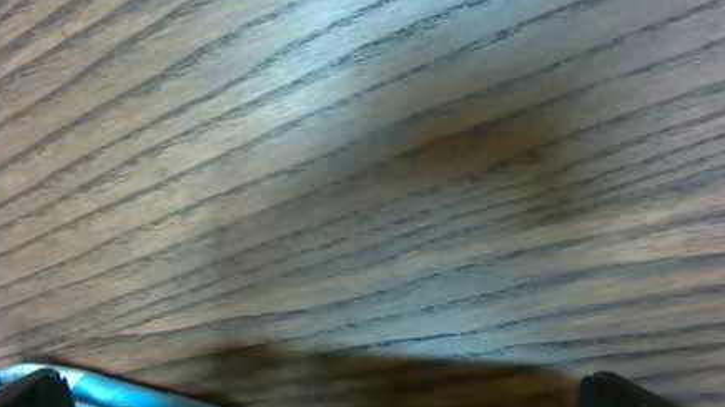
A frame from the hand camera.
point <228, 208> z-depth (inches) ... 5.6
distance camera to point <37, 112> (inches) ... 5.6
depth at point <280, 304> (inches) ... 5.8
depth at point <155, 183> (inches) ... 5.6
Euclidean point <228, 208>–point <280, 304> (inches) ... 1.2
camera depth of point <253, 304> (inches) ... 5.8
point <37, 112> / point <155, 183> distance (inches) ... 1.5
